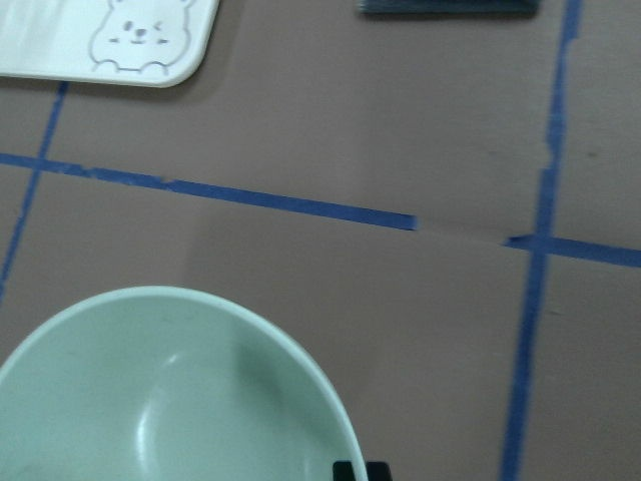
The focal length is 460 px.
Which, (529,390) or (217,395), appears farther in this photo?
(529,390)

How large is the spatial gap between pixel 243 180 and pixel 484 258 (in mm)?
181

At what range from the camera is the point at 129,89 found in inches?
16.00

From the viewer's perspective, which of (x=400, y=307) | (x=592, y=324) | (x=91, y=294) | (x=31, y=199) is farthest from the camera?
(x=31, y=199)

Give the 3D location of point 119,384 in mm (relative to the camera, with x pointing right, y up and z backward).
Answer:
(-83, -59, -189)

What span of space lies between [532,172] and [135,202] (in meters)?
0.300

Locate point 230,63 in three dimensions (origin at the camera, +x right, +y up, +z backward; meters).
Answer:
(-0.073, 0.140, -0.371)

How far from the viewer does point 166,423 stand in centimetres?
19.4

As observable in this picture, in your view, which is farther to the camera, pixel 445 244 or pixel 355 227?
pixel 355 227

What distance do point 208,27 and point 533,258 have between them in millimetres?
307

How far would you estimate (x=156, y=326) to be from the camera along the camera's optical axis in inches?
7.24

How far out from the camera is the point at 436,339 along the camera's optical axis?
285mm

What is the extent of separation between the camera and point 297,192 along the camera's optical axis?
334 mm

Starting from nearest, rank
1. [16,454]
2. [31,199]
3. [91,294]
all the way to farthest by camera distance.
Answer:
[16,454], [91,294], [31,199]

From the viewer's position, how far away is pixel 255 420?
19.0 cm

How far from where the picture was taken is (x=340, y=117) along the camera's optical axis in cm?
33.2

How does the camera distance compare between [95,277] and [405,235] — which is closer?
[405,235]

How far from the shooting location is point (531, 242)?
27.6 centimetres

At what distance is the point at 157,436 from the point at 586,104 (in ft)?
0.959

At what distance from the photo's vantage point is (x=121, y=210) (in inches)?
15.23

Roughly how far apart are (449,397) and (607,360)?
8.8 cm

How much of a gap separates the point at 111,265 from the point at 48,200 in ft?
0.327

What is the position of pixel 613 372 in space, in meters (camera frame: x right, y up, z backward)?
(0.159, -0.072, -0.251)
